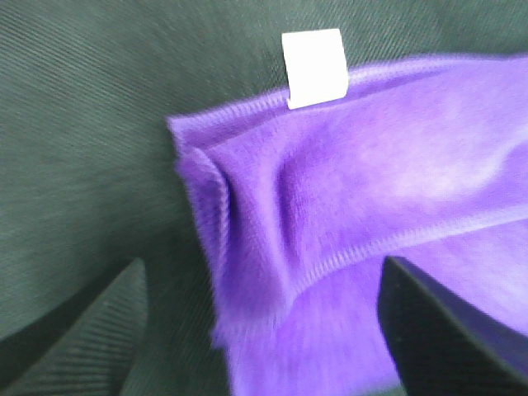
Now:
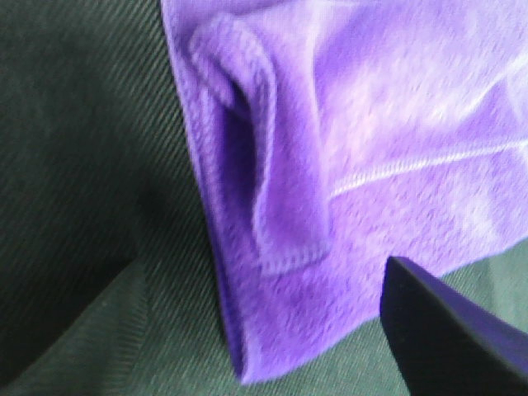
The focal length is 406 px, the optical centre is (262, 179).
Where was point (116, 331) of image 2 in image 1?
on the gripper
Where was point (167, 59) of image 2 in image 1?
[173, 172]
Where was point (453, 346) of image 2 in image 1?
on the gripper
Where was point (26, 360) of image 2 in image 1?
on the gripper
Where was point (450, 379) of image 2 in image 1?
on the gripper
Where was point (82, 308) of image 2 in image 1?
on the gripper
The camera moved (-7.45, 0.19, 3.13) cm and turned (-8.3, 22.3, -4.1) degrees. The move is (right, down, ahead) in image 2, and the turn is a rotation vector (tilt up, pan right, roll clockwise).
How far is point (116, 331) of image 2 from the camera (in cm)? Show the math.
Same point in image 1: it moves with the camera, so can't triangulate
Estimated depth ≈ 9.8 cm
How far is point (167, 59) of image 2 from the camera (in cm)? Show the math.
Same point in image 1: (173, 172)
Lens distortion: small
Corrected for the turn = (173, 172) rotated by (8.3, -22.3, 4.1) degrees = (-19, 91)
Disparity in x = -19 − 167 = -186 px
Pixels from centre = -19 − 262 = -281 px
Depth = (focal length × move right − pixels from centre × move ahead) ÷ disparity = (406 × (-7.45) − (-281) × 3.13) ÷ (-186) = (-3024.7 − (-879.53)) ÷ (-186) = -2145.17 ÷ (-186) = 11.5 cm
